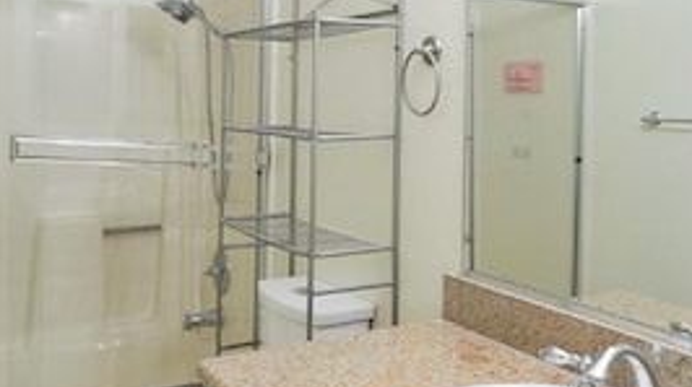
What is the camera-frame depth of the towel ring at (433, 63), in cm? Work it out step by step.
Opposite edges: (424, 36), (424, 118)
Actual size across the line of sight ~ 19.9 cm
Size in the image = 118 - 36 = 82 px
Focal length ~ 690 px
Depth = focal length * actual size / size in the image = 690 * 19.9 / 82 = 167.5 cm
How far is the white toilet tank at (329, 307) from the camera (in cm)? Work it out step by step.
Opposite edges: (259, 312), (376, 306)
Actual size across the line of sight ~ 32.0 cm
Size in the image = sqrt((376 - 259)**2 + (312 - 306)**2) = 117 px
Depth = focal length * actual size / size in the image = 690 * 32.0 / 117 = 188.7 cm
